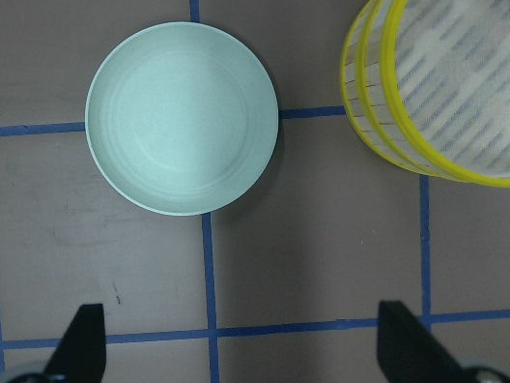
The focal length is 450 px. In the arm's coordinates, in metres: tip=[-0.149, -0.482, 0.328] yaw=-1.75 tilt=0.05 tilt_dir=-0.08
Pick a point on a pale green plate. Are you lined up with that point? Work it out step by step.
Pale green plate: at (183, 109)
Spot straight below the gripper: (217, 190)
Error right in the picture ≈ -0.037 m
Error up in the picture ≈ 0.087 m
Picture right, in the arm's axes = (cos(yaw), sin(yaw)) = (cos(-1.75), sin(-1.75)) = (-0.178, -0.984)
Picture up, in the arm's axes = (-sin(yaw), cos(yaw)) = (0.984, -0.178)
Move = error right × picture right + error up × picture up = -0.037 × (-0.178, -0.984) + 0.087 × (0.984, -0.178) = (0.092, 0.021) m
Goal = tip + move = (-0.149, -0.482) + (0.092, 0.021) = (-0.057, -0.461) m
Distance to move = √(0.092² + 0.021²) = 0.094 m
Lined up (within 0.02 m)? 0.094 ≥ 0.02, so no
